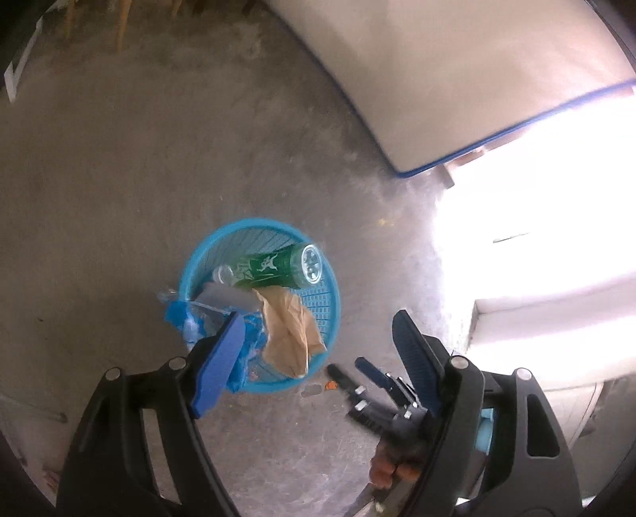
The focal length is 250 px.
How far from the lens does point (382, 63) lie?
754mm

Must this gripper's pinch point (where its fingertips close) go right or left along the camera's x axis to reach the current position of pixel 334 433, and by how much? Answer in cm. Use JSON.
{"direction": "right", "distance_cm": 4.4}

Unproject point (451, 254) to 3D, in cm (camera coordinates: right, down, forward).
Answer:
(73.2, 0.5, 122.2)

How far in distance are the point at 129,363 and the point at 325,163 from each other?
2.593 feet

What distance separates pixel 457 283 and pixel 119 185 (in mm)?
1495

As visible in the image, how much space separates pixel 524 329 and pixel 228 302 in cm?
152.7

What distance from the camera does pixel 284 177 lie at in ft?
2.194

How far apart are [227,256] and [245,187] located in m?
0.274

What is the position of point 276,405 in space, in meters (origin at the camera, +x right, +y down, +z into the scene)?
(-0.104, 0.369, 0.507)

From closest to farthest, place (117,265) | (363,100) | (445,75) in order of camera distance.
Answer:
(117,265) → (445,75) → (363,100)

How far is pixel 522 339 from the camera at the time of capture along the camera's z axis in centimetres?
97.1

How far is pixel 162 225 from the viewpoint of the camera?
0.448 m

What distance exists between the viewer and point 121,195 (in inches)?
15.57

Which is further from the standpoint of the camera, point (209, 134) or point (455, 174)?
point (455, 174)

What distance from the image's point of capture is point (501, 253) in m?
1.761

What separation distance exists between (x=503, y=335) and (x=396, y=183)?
110.6cm

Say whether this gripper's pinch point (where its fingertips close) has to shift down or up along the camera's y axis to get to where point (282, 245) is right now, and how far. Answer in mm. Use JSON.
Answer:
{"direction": "up", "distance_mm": 48}

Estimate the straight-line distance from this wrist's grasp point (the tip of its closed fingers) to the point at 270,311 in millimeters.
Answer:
228

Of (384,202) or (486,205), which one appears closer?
(384,202)

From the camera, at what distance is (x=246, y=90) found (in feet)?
2.129

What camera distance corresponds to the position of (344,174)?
82.1 cm

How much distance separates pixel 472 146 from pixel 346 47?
2.238 feet

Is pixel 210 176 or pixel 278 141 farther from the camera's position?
pixel 278 141

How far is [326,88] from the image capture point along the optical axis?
2.955 feet

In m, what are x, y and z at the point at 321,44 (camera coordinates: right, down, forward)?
(0.008, -0.978, 0.831)

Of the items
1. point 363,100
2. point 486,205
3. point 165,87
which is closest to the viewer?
point 165,87

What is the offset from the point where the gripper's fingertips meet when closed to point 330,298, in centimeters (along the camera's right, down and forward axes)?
(1.9, 4.2, 28.0)
